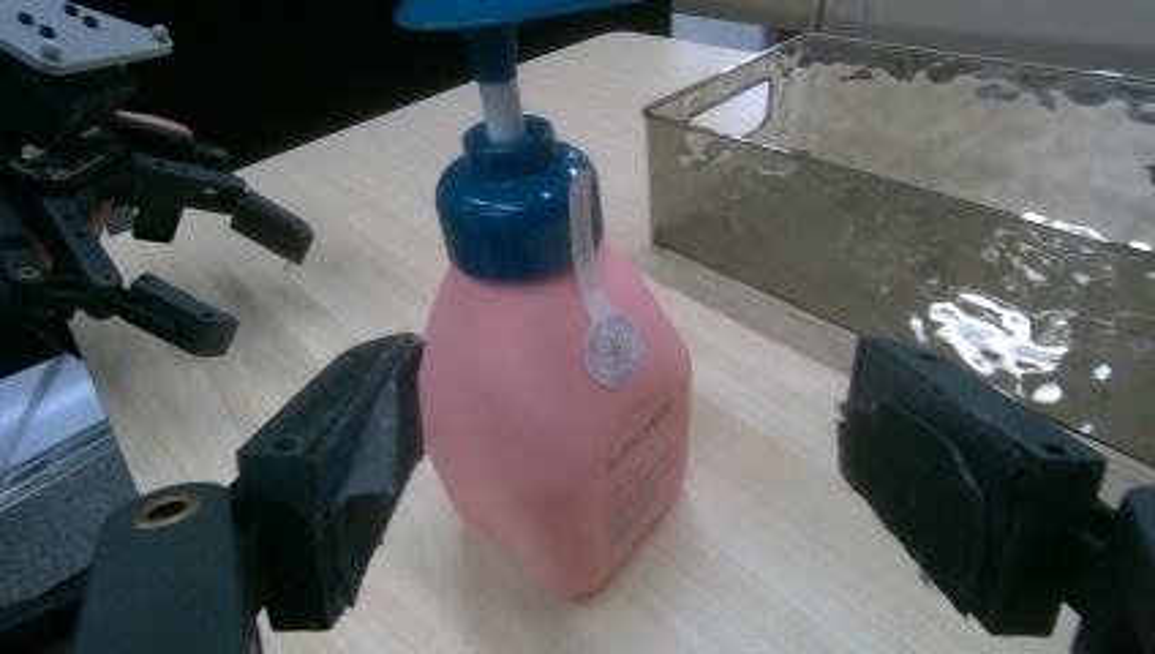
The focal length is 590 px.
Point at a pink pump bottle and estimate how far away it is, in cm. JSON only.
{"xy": [554, 366], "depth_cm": 13.9}
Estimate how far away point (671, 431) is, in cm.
17.8
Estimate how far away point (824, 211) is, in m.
0.243
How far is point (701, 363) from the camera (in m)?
0.265
